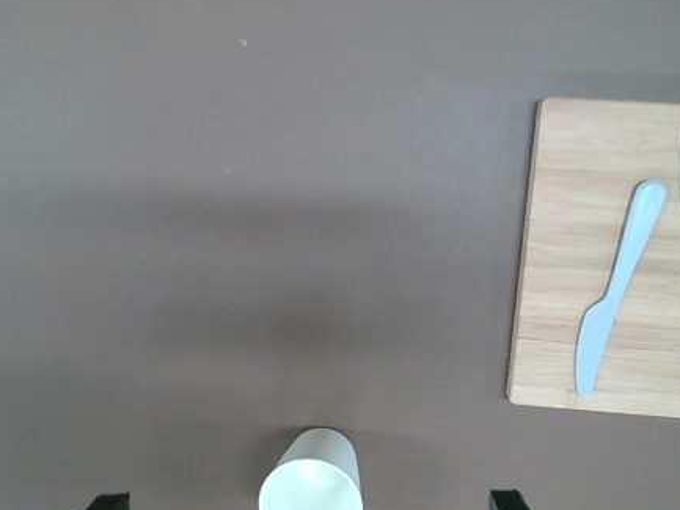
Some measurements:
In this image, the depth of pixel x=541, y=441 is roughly 49.5 cm.
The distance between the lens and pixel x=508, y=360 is 48.9 cm.
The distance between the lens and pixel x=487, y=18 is 46.0 cm.
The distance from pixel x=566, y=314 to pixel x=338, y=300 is 18.0 cm.
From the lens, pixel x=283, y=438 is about 51.7 cm away.
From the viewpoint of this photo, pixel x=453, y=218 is 48.0 cm away.
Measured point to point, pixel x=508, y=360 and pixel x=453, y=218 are 12.4 cm apart.
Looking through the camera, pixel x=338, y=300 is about 49.7 cm away.
